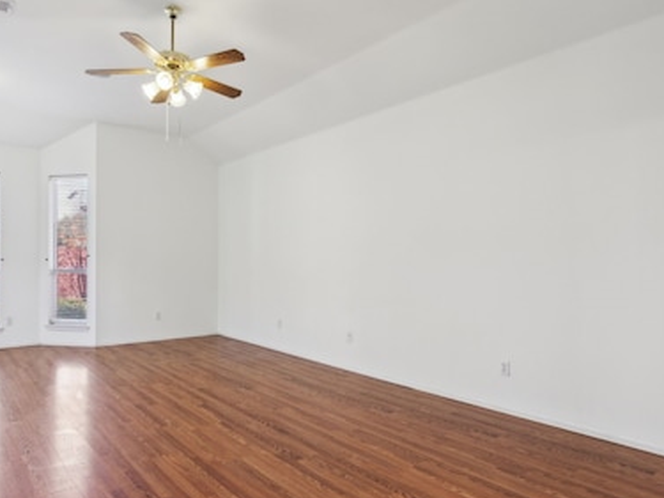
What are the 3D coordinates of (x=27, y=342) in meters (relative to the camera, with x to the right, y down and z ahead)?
(-4.32, 1.33, 5.71)

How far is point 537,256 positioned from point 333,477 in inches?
94.4

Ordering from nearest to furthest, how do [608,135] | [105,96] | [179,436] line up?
[179,436] < [608,135] < [105,96]

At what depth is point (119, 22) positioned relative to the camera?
3.40m

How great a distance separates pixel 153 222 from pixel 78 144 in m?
1.47

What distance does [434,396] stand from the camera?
14.5 ft

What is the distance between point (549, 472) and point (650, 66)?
106 inches

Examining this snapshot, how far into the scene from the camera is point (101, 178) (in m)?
5.80

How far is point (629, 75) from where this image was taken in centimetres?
358

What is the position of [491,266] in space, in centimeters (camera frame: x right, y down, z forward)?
(129, 17, 419)

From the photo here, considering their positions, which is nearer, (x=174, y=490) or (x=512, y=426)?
(x=174, y=490)

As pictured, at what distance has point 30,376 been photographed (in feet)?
13.8

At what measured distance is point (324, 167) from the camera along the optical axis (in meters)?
5.69

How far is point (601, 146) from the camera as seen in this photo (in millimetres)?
3678

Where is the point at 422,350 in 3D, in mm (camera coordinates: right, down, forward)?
(819, 991, 4611)

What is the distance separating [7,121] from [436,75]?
5067mm

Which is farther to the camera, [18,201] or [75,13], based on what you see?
[18,201]

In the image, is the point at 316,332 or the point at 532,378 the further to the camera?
the point at 316,332

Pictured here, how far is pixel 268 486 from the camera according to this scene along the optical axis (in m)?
2.41

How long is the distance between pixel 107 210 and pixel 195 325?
224cm

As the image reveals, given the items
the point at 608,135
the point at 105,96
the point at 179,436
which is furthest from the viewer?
the point at 105,96

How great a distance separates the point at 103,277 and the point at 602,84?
5.63 metres

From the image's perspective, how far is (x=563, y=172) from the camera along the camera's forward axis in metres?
3.85
